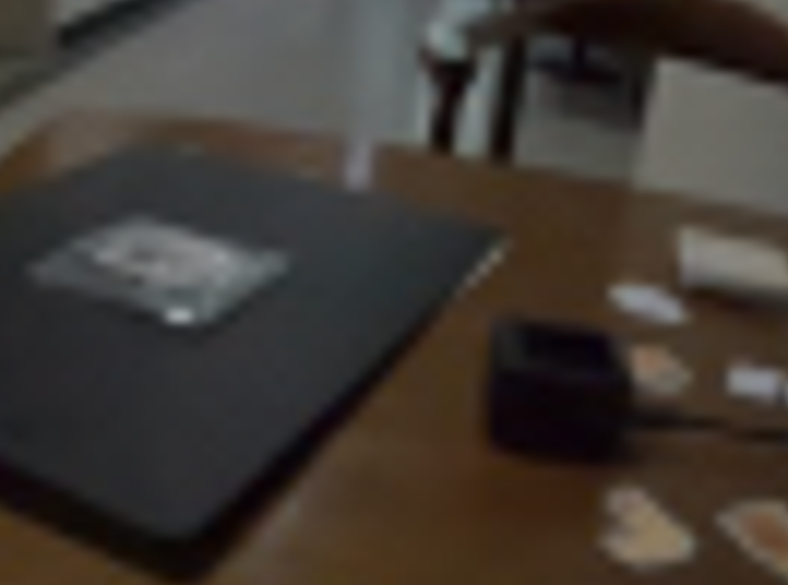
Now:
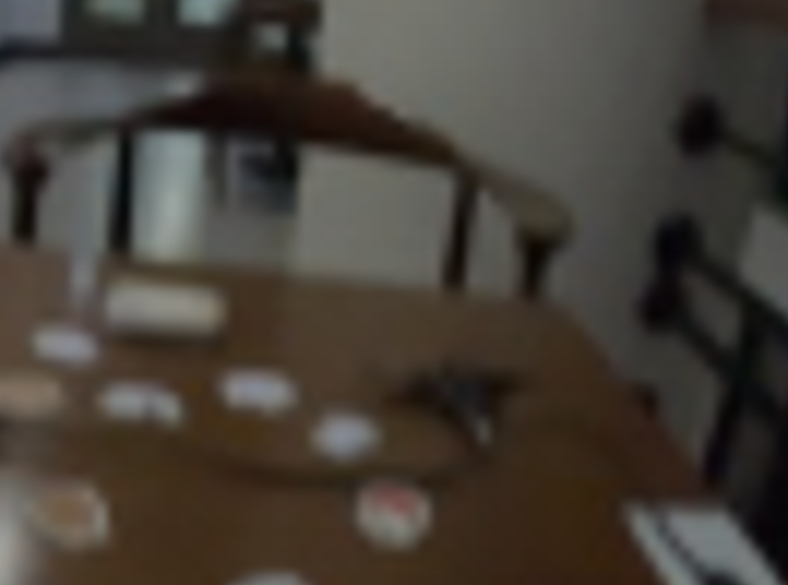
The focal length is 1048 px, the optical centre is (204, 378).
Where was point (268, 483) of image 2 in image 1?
out of view
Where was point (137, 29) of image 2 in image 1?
out of view
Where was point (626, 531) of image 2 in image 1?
out of view
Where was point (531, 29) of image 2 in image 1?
out of view
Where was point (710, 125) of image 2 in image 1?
out of view
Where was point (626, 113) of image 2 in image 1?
out of view
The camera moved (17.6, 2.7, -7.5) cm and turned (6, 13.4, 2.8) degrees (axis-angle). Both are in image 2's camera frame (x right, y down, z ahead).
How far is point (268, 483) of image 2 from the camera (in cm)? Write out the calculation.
Same point in image 1: out of view, so can't triangulate
Depth ~ 46.6 cm
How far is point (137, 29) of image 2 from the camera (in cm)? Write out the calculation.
Same point in image 1: out of view, so can't triangulate
Depth ~ 680.0 cm
